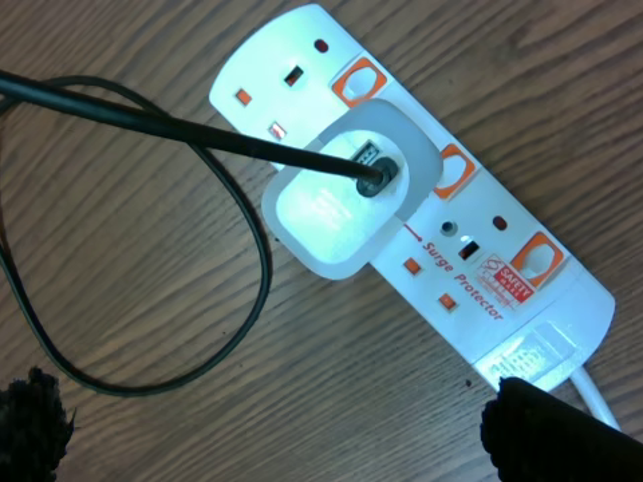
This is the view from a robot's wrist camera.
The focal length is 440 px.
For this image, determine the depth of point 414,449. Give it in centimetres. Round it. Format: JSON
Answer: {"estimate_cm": 24}
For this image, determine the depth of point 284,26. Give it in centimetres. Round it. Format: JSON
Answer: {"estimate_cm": 19}
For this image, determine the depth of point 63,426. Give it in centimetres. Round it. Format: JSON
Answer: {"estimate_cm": 9}
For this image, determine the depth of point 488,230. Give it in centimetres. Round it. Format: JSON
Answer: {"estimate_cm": 20}
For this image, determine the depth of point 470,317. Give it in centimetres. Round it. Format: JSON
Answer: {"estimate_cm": 20}
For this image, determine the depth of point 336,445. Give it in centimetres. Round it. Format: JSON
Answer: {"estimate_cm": 25}
